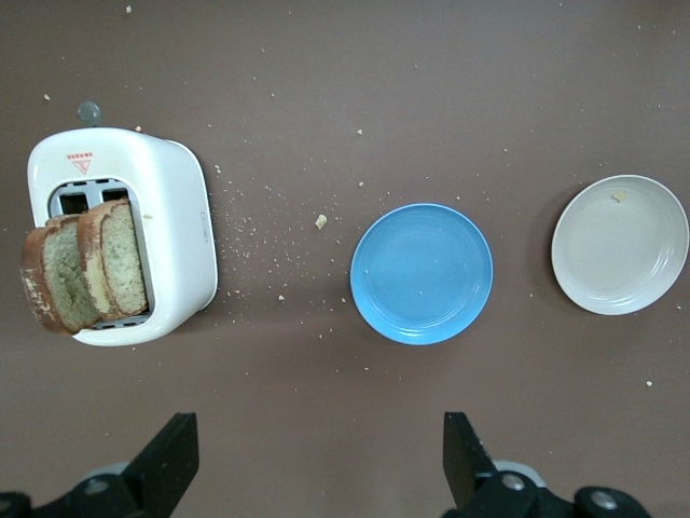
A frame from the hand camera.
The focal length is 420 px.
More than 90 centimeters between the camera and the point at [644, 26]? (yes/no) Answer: no
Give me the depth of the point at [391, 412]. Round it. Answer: roughly 63 centimeters
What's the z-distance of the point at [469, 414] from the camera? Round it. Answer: roughly 64 centimeters
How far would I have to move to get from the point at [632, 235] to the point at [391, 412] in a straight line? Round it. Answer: roughly 43 centimeters
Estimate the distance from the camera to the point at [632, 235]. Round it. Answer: roughly 59 centimeters
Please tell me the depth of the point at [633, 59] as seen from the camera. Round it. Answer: roughly 56 centimeters
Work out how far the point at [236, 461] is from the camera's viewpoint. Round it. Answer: roughly 64 centimeters
